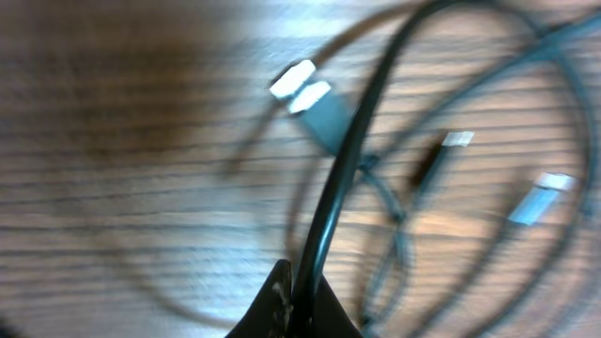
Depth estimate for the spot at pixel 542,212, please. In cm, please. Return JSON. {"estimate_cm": 16.3}
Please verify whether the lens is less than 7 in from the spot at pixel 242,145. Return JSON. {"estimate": true}
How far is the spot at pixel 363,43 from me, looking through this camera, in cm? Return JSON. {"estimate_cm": 10.7}
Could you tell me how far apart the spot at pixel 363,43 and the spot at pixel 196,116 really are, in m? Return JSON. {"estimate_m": 0.063}
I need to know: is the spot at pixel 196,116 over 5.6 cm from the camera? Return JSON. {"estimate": true}
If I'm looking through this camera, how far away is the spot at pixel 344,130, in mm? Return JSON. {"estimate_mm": 113}
